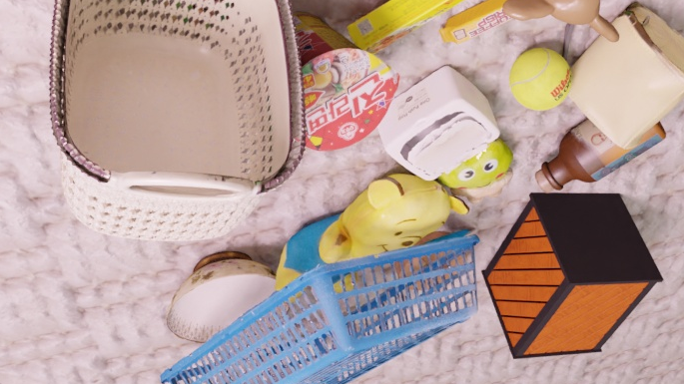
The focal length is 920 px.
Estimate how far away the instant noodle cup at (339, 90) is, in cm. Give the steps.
Endpoints: (315, 16), (315, 150)
Actual size ≈ 11.9 cm
Size in the image = 150 - 16 = 134 px
Distance from the camera = focal length * actual size / size in the image = 920 * 11.9 / 134 = 81.7 cm
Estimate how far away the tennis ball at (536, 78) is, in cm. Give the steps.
Endpoints: (540, 46), (540, 111)
Actual size ≈ 6.7 cm
Size in the image = 111 - 46 = 65 px
Distance from the camera = focal length * actual size / size in the image = 920 * 6.7 / 65 = 94.8 cm
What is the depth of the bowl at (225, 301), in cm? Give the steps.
Endpoints: (169, 330), (262, 263)
Actual size ≈ 13.5 cm
Size in the image = sqrt((262 - 169)^2 + (330 - 263)^2) = 115 px
Distance from the camera = focal length * actual size / size in the image = 920 * 13.5 / 115 = 108.0 cm
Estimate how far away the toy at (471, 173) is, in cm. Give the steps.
Endpoints: (453, 193), (513, 153)
Actual size ≈ 8.3 cm
Size in the image = sqrt((513 - 453)^2 + (193 - 153)^2) = 72 px
Distance from the camera = focal length * actual size / size in the image = 920 * 8.3 / 72 = 106.1 cm
